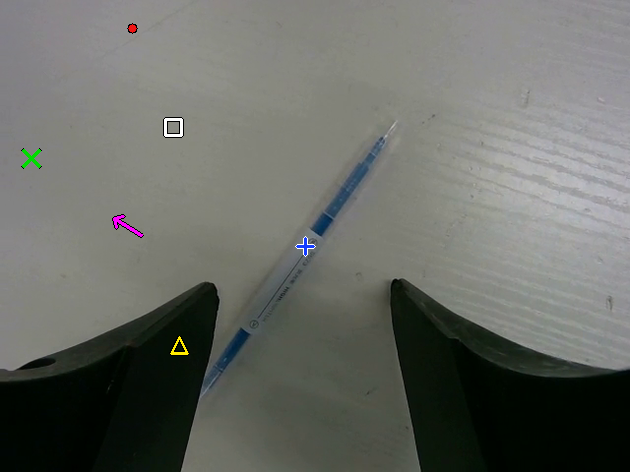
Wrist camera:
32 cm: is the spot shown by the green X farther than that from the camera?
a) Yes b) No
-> b)
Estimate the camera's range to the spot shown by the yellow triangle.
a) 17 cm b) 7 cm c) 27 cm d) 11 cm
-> d)
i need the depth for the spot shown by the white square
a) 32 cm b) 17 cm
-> b)
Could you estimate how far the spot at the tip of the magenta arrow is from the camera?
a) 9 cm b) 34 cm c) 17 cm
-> c)
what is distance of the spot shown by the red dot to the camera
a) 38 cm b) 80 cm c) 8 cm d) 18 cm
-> d)
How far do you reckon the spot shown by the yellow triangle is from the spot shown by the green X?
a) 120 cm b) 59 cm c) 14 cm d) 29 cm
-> c)
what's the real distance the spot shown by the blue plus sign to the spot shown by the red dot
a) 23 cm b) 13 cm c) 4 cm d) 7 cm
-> b)
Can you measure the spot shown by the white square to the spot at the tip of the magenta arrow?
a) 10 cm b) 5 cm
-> b)
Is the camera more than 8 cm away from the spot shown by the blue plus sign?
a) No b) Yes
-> b)
